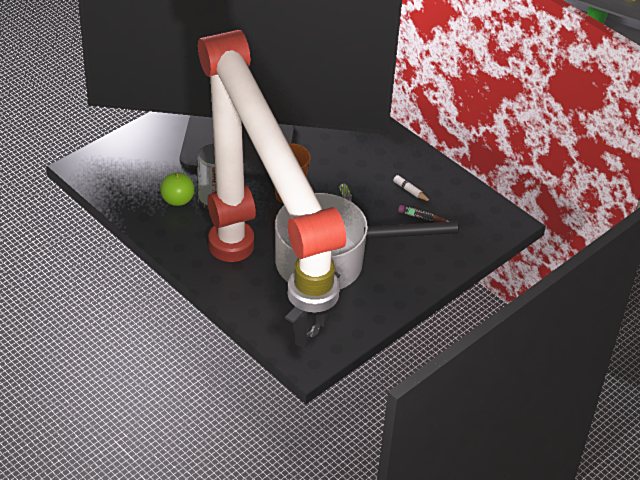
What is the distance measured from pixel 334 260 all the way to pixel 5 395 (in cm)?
108.7

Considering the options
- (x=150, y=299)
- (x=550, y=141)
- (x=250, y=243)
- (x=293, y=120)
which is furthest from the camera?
(x=150, y=299)

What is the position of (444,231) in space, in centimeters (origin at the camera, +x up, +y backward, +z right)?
(1.5, -257.0, 22.7)

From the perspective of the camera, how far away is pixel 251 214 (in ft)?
8.48

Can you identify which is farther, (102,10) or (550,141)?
(550,141)

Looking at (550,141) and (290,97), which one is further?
(550,141)

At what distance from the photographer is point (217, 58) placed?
2.35 metres

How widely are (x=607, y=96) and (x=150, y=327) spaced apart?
1235 mm

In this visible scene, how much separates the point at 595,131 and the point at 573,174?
0.15 metres

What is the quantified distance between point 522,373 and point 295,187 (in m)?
0.61

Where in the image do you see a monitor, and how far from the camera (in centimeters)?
[289, 62], 270.9 centimeters

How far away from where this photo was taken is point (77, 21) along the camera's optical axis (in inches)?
167.78

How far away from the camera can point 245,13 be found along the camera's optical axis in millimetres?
2637

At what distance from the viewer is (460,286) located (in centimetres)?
263.2

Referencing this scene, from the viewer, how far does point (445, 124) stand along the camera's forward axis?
11.056 feet

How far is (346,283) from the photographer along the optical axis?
8.560ft

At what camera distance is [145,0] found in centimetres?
263.8

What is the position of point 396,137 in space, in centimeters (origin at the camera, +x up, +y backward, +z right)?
(21.2, -291.7, 15.8)
